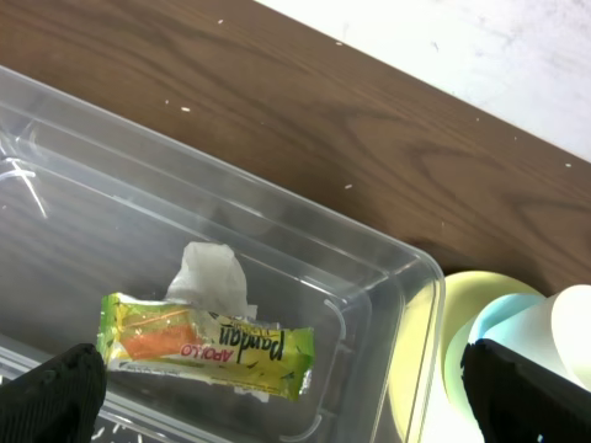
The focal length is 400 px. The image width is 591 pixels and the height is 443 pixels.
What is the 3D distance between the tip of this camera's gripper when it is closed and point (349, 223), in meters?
0.147

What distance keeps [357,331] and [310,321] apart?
0.117 ft

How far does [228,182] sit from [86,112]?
0.294 feet

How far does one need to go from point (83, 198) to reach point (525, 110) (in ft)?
1.450

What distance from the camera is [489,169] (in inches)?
16.41

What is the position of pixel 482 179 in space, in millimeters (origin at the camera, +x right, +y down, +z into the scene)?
(187, -43, 409)

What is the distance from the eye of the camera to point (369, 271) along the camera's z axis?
26.8 cm

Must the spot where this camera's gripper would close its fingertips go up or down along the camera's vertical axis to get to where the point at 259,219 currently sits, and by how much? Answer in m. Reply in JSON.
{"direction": "up", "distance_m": 0.035}

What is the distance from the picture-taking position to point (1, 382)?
23.8 centimetres

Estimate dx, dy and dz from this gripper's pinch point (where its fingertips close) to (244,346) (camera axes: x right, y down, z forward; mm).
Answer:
(-27, 41, 144)

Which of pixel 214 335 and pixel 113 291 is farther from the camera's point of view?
pixel 113 291

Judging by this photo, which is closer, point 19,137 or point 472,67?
point 19,137

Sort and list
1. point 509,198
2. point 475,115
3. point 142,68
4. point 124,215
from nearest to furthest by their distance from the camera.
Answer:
point 124,215 < point 142,68 < point 509,198 < point 475,115

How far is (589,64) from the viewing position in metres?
0.376

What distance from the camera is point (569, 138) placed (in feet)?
1.458

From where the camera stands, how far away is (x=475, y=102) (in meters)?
0.448

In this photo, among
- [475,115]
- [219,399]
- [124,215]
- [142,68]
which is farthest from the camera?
[475,115]

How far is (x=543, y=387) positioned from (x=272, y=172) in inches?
11.68

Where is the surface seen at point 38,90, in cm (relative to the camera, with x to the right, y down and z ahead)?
(-14.7, -7.5, 22.1)

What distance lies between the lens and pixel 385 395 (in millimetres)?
248

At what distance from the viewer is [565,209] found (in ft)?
1.374

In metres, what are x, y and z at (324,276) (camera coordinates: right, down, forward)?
(0.022, 0.042, 0.306)

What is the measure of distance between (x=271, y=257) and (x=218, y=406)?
111 millimetres

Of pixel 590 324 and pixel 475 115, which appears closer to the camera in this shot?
pixel 590 324

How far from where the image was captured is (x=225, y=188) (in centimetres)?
24.2

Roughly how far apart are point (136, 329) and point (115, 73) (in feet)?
0.794

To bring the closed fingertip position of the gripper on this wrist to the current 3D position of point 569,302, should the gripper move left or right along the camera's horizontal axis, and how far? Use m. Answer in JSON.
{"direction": "right", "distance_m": 0.177}
